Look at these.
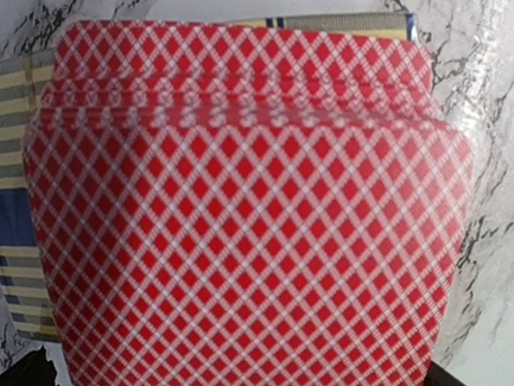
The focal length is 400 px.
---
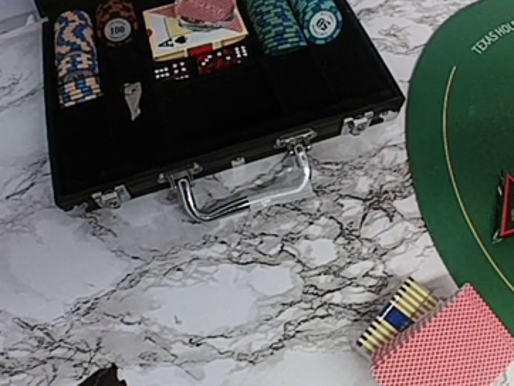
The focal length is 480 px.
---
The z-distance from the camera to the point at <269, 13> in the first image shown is 77mm.
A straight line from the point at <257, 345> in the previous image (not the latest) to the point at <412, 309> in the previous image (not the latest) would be 24mm long.
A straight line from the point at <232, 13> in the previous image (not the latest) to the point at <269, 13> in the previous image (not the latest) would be 8mm long.
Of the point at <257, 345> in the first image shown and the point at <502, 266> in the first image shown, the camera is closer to the point at <257, 345> in the first image shown.
